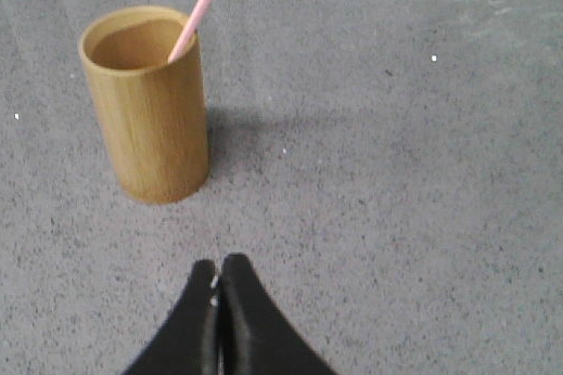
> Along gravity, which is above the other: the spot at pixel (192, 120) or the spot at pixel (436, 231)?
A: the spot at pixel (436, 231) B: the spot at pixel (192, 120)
B
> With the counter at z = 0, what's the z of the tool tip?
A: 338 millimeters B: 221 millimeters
B
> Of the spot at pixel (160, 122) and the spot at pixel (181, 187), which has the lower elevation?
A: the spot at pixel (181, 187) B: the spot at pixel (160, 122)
A
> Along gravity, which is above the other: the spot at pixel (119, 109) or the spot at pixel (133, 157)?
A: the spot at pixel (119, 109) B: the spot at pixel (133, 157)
A
